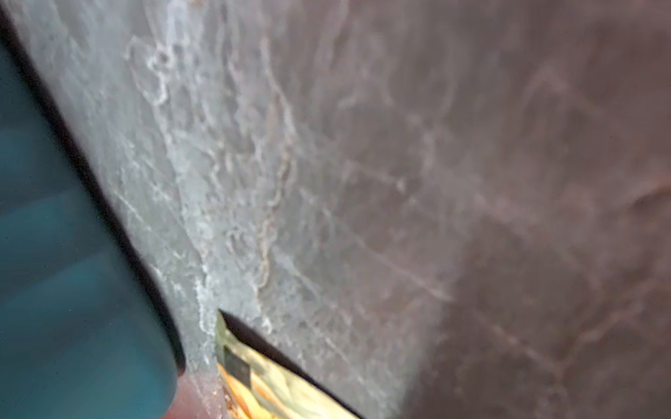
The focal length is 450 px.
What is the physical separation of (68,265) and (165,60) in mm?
62

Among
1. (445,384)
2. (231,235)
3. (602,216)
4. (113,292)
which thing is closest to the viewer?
(602,216)

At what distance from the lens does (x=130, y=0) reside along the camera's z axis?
0.266ft

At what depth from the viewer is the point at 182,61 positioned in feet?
0.256

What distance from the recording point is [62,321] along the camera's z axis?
11.3 centimetres

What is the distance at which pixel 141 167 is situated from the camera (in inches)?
4.16

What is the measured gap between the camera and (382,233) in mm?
61

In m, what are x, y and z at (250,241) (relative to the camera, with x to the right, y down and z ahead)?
(-0.015, 0.006, 0.086)

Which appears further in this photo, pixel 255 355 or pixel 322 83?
pixel 255 355

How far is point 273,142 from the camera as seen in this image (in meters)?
0.070

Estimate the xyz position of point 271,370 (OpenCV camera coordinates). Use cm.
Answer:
(-1.4, 3.4, 10.0)

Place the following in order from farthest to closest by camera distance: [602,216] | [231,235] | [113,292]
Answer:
[113,292]
[231,235]
[602,216]

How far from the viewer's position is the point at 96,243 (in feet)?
0.403

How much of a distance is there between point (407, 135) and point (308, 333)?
47 millimetres

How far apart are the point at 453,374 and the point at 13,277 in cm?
10.0

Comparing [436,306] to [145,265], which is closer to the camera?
[436,306]

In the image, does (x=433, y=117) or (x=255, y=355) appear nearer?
(x=433, y=117)

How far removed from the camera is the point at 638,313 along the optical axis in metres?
0.040

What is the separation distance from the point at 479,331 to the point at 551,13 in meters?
0.035

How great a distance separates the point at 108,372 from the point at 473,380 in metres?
0.099

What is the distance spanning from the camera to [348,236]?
0.218ft

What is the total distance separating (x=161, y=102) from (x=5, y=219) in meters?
0.051

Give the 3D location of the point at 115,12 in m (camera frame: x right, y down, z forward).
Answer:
(-0.036, -0.030, 0.086)
